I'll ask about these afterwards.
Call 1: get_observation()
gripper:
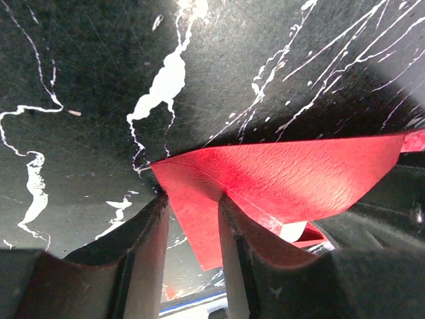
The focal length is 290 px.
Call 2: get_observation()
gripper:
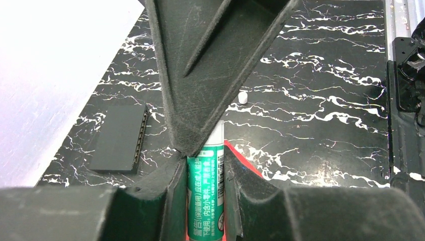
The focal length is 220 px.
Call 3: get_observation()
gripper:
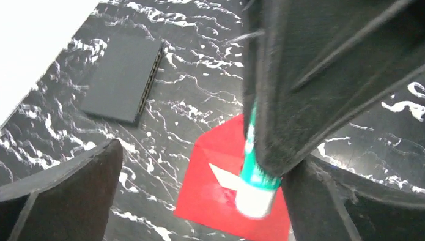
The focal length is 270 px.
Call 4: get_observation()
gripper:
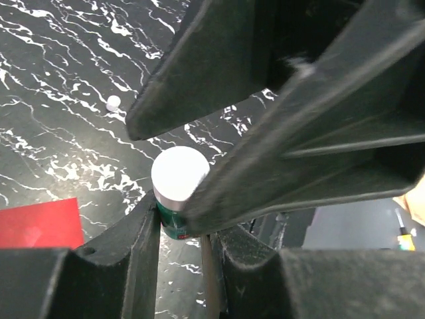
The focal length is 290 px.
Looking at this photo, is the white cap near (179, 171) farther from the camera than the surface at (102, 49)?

No.

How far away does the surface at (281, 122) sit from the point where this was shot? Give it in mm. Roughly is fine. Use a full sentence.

Relative to the camera, the surface at (281, 122) sits at a depth of 76 millimeters.

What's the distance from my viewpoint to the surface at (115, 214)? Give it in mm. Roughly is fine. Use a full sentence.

The camera depth at the surface at (115, 214) is 429 millimeters.

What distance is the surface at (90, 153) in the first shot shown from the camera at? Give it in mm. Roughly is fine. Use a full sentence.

The estimated depth of the surface at (90, 153) in the first shot shown from the camera is 101 millimeters.

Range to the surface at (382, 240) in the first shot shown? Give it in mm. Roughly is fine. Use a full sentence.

Seen from the camera, the surface at (382, 240) in the first shot shown lies at a depth of 145 millimeters.

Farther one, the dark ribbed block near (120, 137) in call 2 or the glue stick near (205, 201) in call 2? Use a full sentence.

Of the dark ribbed block near (120, 137) in call 2 and the glue stick near (205, 201) in call 2, the camera is farther from the dark ribbed block.

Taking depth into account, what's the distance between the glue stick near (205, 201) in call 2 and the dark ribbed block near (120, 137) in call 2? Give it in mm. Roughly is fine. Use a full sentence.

The actual distance between the glue stick near (205, 201) in call 2 and the dark ribbed block near (120, 137) in call 2 is close to 431 millimeters.

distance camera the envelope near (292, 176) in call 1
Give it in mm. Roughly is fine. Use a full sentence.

The distance from the camera to the envelope near (292, 176) in call 1 is 156 millimeters.

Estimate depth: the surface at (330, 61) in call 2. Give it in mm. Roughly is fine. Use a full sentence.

The surface at (330, 61) in call 2 sits 520 millimeters from the camera.

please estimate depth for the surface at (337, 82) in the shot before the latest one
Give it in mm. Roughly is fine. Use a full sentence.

Measured from the camera, the surface at (337, 82) in the shot before the latest one is 95 millimeters away.

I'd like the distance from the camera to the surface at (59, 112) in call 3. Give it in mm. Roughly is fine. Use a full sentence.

The surface at (59, 112) in call 3 is at a depth of 461 millimeters.

